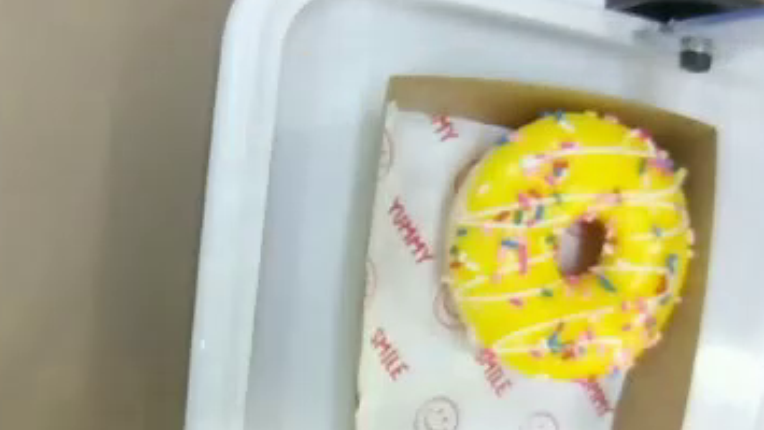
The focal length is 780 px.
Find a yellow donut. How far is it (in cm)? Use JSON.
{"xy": [577, 166], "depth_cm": 24.0}
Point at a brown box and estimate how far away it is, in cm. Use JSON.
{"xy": [648, 418], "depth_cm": 28.0}
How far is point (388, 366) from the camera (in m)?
0.273
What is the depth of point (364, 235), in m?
0.264
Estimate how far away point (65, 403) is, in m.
0.261
